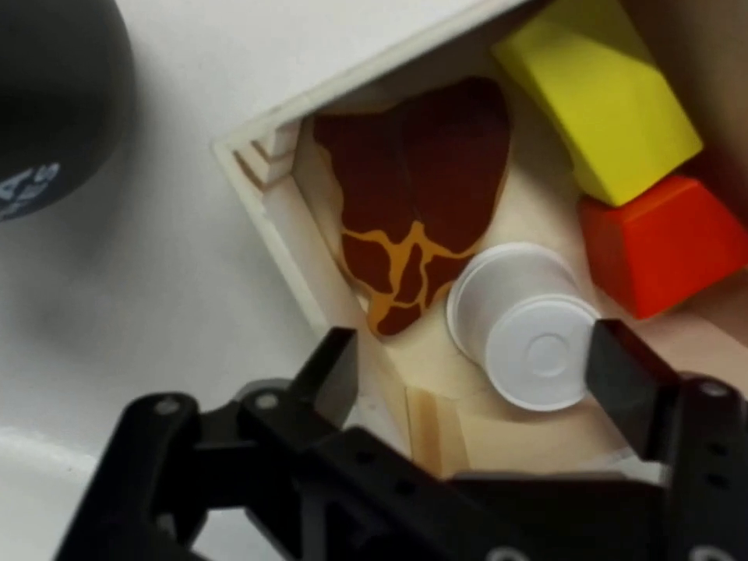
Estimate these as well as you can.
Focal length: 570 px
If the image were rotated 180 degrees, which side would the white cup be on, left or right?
left

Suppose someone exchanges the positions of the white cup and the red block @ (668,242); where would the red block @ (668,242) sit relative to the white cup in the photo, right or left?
left

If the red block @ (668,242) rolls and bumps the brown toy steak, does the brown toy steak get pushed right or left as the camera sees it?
left

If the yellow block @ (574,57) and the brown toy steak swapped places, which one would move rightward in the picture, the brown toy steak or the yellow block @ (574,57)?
the brown toy steak

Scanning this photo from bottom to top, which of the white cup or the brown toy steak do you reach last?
the brown toy steak

